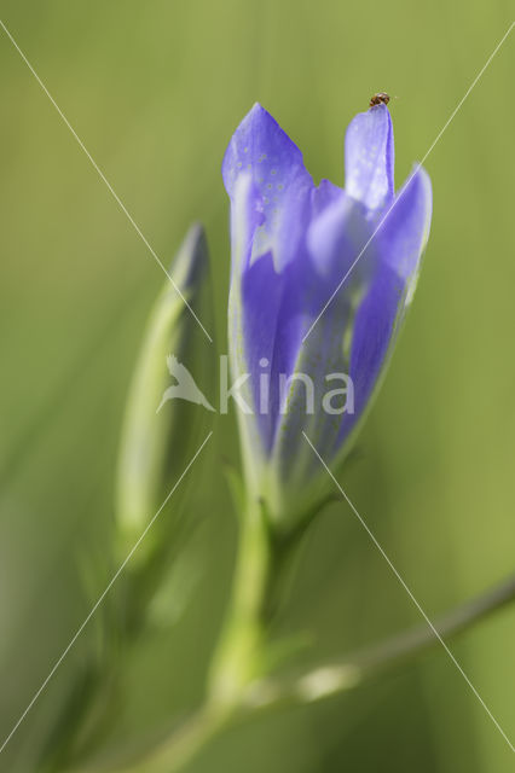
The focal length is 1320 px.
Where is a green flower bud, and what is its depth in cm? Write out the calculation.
Position in the image: (157, 404)
Edge pixels: (133, 565), (201, 227)
Size in the image = sqrt((201 - 133)^2 + (565 - 227)^2) = 345 px
True size: about 3.5 cm
Distance = focal length * true size / size in the image = 1320 * 3.5 / 345 = 13.4 cm
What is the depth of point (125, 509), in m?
0.14
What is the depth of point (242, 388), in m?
0.13
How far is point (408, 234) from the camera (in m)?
0.12
